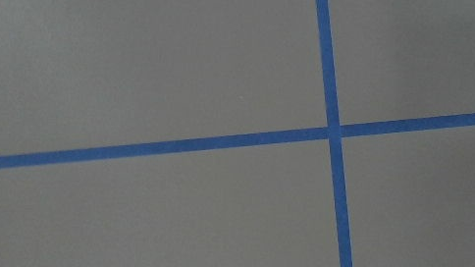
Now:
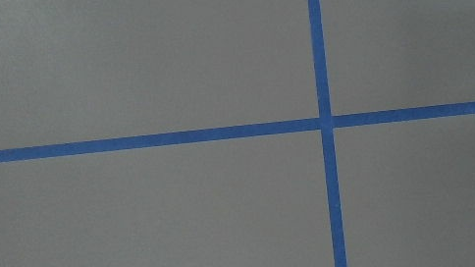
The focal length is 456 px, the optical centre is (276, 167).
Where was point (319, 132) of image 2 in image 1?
[327, 141]
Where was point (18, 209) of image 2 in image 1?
[16, 218]
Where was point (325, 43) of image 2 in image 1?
[334, 50]
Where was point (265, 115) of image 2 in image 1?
[272, 123]
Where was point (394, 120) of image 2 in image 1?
[403, 130]
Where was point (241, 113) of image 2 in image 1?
[247, 121]
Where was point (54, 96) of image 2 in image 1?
[53, 102]
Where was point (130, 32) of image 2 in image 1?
[132, 36]
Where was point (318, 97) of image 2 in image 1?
[326, 106]
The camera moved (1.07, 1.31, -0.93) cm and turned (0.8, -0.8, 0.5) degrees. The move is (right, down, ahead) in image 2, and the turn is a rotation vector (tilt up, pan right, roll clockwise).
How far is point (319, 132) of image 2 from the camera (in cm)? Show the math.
Match in image 1: (327, 141)
Lens distortion: small
Without the rotation = (327, 141) rotated by (-0.8, 0.8, -0.5) degrees = (333, 147)
Parallax in y = 147 - 132 = 15 px
Pixels from centre = 147 - 167 = -20 px
Depth = (focal length * move down - pixels from centre * move ahead) / parallax = (456 * 1.31 - (-20) * (-0.93)) / 15 = (597.36 - 18.6) / 15 = 578.76 / 15 = 38.6 cm
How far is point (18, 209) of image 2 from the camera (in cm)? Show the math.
Match in image 1: (16, 218)
Lens distortion: small
Without the rotation = (16, 218) rotated by (-0.8, 0.8, -0.5) degrees = (24, 226)
Parallax in y = 226 - 209 = 17 px
Pixels from centre = 226 - 167 = 59 px
Depth = (focal length * move down - pixels from centre * move ahead) / parallax = (456 * 1.31 - 59 * (-0.93)) / 17 = (597.36 - (-54.87)) / 17 = 652.23 / 17 = 38.4 cm
